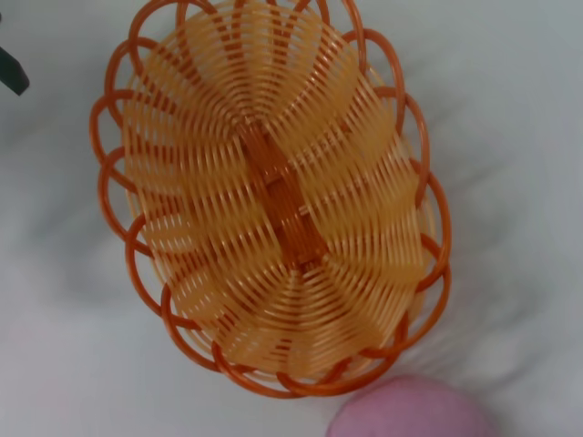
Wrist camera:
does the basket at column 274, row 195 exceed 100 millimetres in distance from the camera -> Yes.
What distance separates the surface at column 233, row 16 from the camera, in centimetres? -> 23 centimetres.
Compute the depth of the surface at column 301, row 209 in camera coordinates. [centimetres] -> 22 centimetres.
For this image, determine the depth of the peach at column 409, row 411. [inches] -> 7 inches.
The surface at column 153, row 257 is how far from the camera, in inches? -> 8 inches.
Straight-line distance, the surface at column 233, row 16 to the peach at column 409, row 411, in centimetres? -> 17 centimetres.
